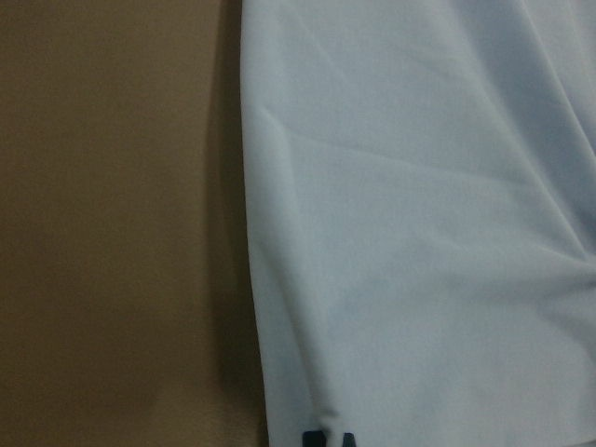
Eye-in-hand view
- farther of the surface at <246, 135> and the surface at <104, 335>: the surface at <246, 135>
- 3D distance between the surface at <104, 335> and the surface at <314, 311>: 7.8 cm
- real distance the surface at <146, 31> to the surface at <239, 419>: 15.6 cm
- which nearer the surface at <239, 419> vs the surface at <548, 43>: the surface at <239, 419>
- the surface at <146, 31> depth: 16.8 cm
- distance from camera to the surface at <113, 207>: 15.8 cm
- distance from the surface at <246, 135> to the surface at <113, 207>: 6.0 cm
